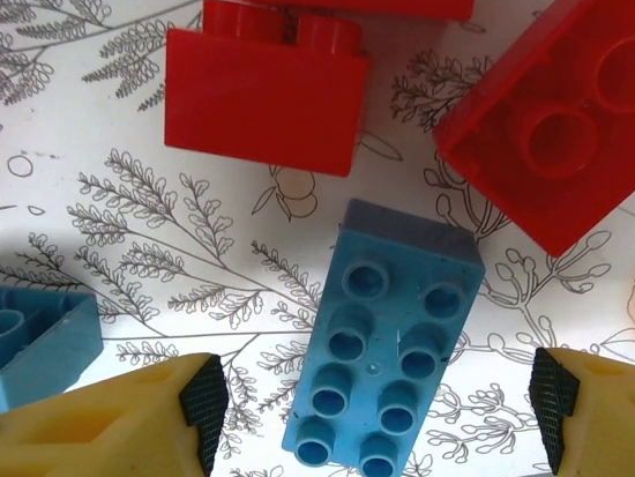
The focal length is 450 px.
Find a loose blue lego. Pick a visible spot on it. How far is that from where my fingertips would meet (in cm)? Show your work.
Where the fingertips would meet: at (378, 371), depth ≈ 9.3 cm
Loose blue lego: at (387, 356), depth ≈ 10.4 cm
Forward = object depth - fingertip depth = 10.4 - 9.3 = 1.1 cm
Right of the fingertips ≈ 0.2 cm
Down from the fingertips ≈ 0.0 cm
Straight-line distance = √(forward² + right² + down²) = √(1.1² + 0.2² + 0.0²) = 1.1 cm
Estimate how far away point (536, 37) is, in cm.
7.9
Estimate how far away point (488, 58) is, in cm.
9.7
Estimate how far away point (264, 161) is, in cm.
7.5
